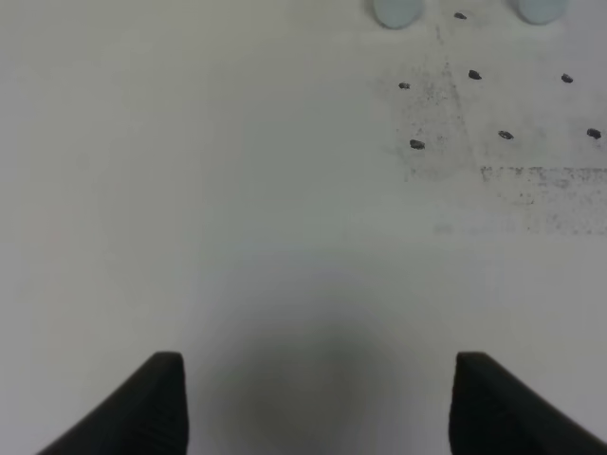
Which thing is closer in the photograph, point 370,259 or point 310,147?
point 370,259

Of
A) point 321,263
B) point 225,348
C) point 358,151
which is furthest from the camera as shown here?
point 358,151

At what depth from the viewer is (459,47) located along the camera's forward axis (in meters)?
0.497

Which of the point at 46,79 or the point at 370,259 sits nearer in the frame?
the point at 370,259

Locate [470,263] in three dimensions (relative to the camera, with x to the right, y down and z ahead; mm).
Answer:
(109, 22, 389)

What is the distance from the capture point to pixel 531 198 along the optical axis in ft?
1.372

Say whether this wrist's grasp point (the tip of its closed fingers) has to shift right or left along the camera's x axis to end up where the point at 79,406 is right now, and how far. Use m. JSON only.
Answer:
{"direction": "left", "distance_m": 0.133}

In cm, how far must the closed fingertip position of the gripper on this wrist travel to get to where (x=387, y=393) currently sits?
23.1

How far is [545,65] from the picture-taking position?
0.489 metres

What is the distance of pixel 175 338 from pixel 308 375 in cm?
8.4

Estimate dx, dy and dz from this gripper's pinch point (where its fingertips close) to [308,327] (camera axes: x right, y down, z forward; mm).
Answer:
(-3, 30, 237)

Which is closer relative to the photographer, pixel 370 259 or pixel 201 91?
pixel 370 259

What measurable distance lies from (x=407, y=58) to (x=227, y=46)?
0.153m

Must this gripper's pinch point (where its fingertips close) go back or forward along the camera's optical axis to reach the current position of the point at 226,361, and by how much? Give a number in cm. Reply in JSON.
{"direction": "forward", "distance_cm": 22.3}

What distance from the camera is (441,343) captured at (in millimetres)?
359

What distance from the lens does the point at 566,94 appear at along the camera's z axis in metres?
0.472

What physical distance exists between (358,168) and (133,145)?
169 mm

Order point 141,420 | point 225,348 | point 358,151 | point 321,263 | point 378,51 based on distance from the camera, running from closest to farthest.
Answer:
point 141,420 → point 225,348 → point 321,263 → point 358,151 → point 378,51

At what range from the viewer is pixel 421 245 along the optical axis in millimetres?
395

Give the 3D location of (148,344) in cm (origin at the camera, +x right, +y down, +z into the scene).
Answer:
(-9.7, 6.9, 35.0)

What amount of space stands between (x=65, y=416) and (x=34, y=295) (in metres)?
0.082

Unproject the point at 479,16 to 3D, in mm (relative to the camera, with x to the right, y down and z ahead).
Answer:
(152, -192, 519)

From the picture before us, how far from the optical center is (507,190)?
42.1cm

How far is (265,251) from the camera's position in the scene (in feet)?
1.273

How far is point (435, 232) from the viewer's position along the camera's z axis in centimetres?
40.1

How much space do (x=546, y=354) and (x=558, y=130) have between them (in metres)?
0.188

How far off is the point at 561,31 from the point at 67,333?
46.7 centimetres
